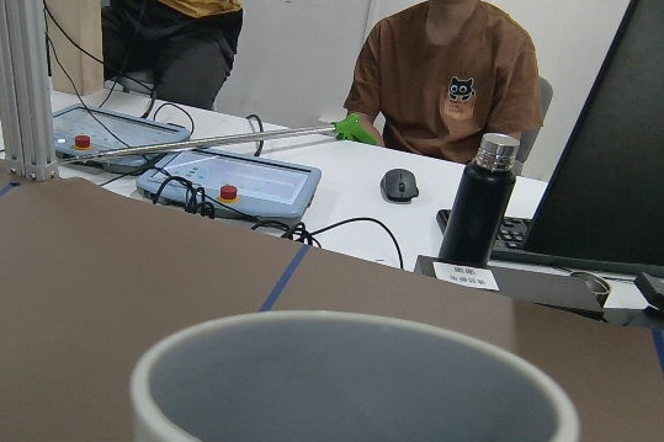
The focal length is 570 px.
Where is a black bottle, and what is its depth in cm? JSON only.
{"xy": [478, 214], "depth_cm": 79.0}
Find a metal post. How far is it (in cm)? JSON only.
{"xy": [21, 59], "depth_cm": 70.5}
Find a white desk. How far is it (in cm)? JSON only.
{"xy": [372, 211], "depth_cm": 105.2}
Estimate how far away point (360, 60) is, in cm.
166.6
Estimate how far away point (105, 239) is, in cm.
68.4
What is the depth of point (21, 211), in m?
0.72
